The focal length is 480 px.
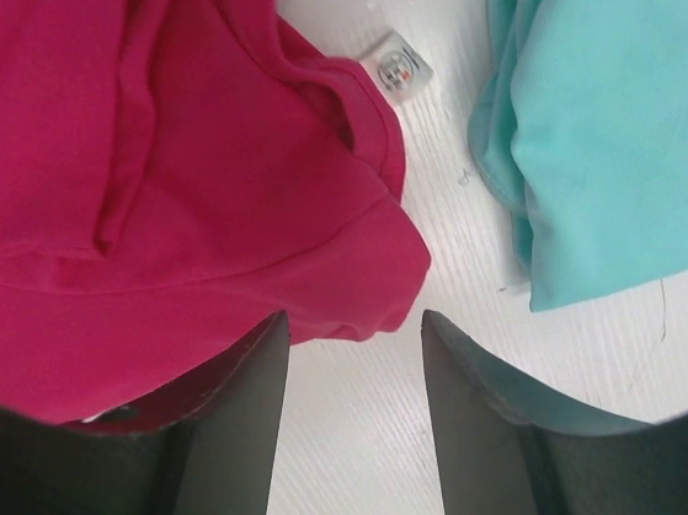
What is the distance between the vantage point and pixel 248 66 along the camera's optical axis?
0.641 feet

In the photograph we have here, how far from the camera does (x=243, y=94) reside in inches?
7.89

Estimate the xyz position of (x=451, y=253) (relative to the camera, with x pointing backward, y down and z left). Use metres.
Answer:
(-0.244, -0.002, -0.055)

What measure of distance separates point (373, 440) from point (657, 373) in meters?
0.175

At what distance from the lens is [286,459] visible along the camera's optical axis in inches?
11.01

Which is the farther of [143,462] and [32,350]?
[32,350]

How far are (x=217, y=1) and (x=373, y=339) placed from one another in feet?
0.565

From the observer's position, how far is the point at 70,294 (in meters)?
0.220

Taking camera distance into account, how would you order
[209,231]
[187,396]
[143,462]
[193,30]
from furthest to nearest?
[209,231] > [193,30] > [187,396] > [143,462]

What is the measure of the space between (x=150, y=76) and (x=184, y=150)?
0.102ft

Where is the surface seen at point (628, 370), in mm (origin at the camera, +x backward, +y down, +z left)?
(-277, 67, -169)

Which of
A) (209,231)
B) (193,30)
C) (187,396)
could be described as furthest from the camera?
(209,231)

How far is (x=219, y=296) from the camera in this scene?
22.6cm

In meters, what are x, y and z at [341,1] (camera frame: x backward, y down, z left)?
(-0.203, -0.108, 0.001)

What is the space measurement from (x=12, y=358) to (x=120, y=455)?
0.233 metres

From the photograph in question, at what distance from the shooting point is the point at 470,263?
24.7cm

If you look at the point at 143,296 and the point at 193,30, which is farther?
the point at 143,296

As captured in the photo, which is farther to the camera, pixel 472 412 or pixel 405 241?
pixel 405 241

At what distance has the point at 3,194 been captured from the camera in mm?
201

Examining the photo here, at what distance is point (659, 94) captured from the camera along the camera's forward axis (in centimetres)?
17.9

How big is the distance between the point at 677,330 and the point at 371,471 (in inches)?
7.82

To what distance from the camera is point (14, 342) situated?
0.229 metres

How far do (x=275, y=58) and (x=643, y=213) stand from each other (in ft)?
0.549
